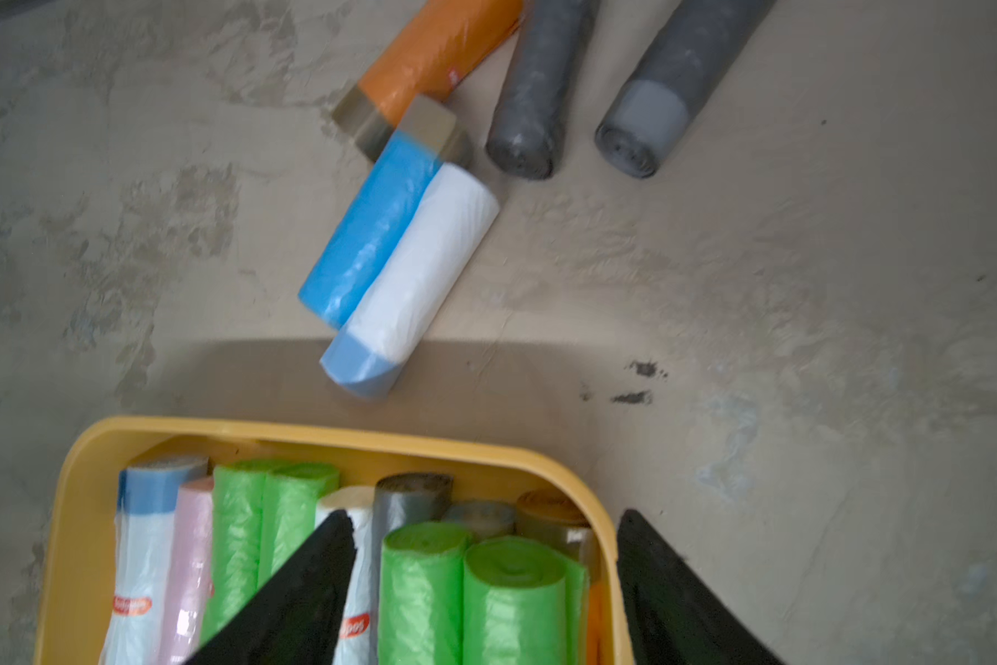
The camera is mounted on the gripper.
**How deep is the green rolls at column 511, row 598 relative to the fingertips, in the gripper's pointing direction, in inches? Format: JSON**
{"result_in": 1.2}

**Am I to the right of the green rolls at column 511, row 598, meaning I should slide left? Format: JSON**
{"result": false}

